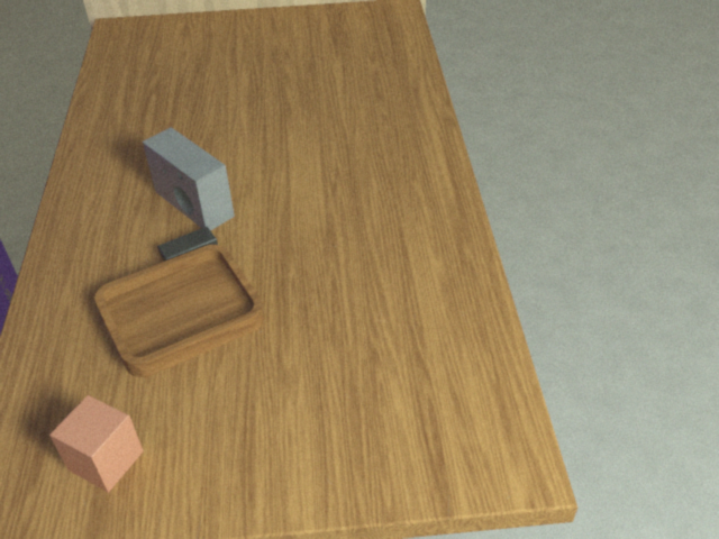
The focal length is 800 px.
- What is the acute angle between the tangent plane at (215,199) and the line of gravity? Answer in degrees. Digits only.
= 0
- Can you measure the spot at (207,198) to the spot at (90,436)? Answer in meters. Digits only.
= 0.333
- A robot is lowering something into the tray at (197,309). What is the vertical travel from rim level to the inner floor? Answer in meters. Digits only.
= 0.014
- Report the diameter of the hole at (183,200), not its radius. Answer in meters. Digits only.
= 0.039
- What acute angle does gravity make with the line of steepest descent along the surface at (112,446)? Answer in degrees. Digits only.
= 0
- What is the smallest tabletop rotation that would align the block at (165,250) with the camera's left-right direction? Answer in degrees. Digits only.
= 31
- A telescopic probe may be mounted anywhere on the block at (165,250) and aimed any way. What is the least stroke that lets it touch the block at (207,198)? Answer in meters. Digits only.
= 0.006
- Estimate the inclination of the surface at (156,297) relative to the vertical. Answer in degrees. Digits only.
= 90
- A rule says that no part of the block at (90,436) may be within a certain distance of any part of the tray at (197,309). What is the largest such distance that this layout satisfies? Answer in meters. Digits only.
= 0.066
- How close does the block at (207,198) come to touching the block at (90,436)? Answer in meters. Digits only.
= 0.284
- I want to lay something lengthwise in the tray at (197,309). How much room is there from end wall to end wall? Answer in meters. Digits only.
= 0.136
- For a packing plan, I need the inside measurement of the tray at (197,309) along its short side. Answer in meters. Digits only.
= 0.110
